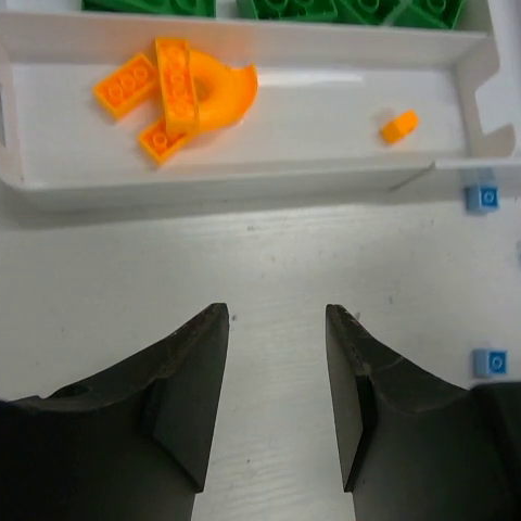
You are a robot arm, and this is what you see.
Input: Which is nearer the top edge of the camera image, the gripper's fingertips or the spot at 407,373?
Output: the gripper's fingertips
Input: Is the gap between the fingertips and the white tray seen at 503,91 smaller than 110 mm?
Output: no
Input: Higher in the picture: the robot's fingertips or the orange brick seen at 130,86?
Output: the orange brick seen at 130,86
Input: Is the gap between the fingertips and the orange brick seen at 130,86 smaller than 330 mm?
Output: yes
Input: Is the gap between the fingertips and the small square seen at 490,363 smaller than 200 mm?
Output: yes
